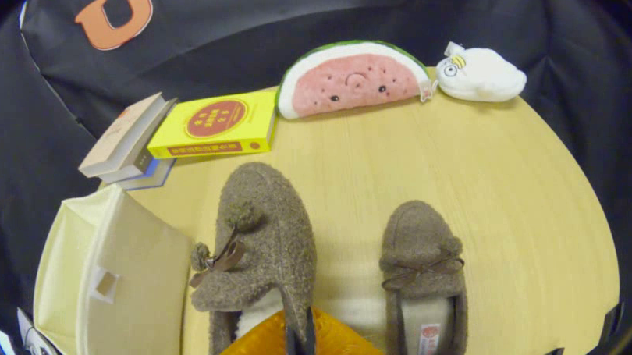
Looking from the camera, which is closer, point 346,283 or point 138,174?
point 346,283

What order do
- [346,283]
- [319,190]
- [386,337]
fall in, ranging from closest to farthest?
[386,337] → [346,283] → [319,190]

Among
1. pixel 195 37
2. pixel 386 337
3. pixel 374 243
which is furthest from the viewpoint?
pixel 195 37

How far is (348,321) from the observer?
21.8 cm

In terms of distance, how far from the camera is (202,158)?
0.477 metres

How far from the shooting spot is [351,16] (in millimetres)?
559

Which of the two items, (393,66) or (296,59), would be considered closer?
(393,66)

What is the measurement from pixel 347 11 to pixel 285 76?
35.3 cm

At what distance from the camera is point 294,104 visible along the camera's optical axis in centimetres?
46.3

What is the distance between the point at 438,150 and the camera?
0.381 metres

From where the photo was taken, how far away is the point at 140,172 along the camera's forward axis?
43.5cm

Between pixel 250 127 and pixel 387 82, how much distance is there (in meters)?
0.271

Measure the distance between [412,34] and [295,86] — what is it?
47.0cm

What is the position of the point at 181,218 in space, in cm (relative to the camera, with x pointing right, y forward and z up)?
(-22.3, 36.9, -7.3)

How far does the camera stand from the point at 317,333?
9.9cm

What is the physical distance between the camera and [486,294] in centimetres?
20.4

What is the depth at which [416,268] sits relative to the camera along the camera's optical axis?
0.191 meters

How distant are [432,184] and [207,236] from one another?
0.338m

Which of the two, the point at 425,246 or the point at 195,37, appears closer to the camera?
the point at 425,246

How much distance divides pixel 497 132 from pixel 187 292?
0.606 m

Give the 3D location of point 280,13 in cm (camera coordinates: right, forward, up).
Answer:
(-9.4, 54.9, 53.0)

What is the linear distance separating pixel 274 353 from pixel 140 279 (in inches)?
8.71

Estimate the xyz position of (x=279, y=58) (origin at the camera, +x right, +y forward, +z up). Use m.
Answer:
(-0.104, 0.662, 0.409)
